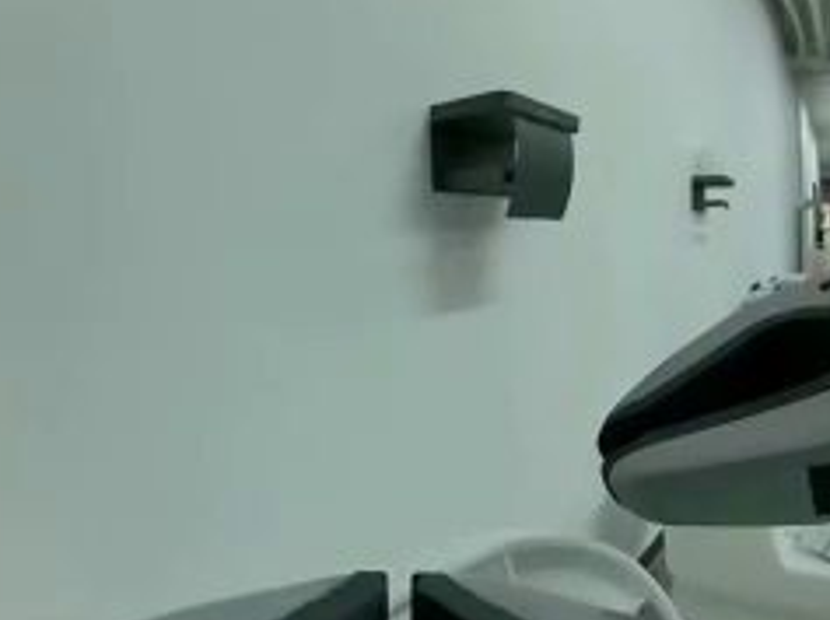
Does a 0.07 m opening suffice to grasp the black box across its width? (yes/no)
No
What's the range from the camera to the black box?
Relative to the camera, the black box sits at a depth of 0.535 m.
